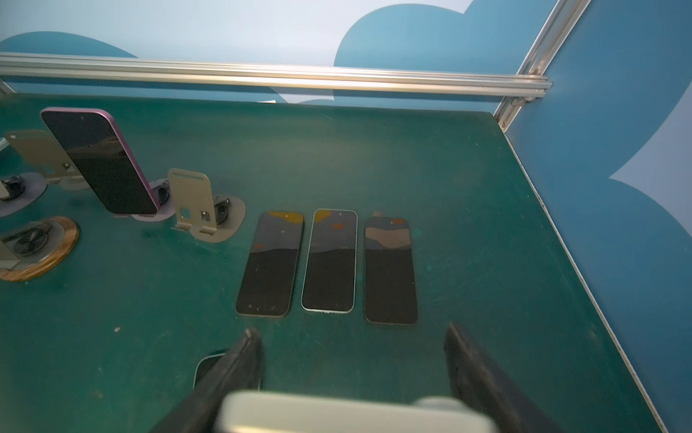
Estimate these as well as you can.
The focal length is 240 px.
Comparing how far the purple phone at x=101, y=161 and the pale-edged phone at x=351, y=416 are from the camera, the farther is the purple phone.
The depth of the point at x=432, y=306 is 12.9 in.
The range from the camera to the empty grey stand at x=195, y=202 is 13.1 in.
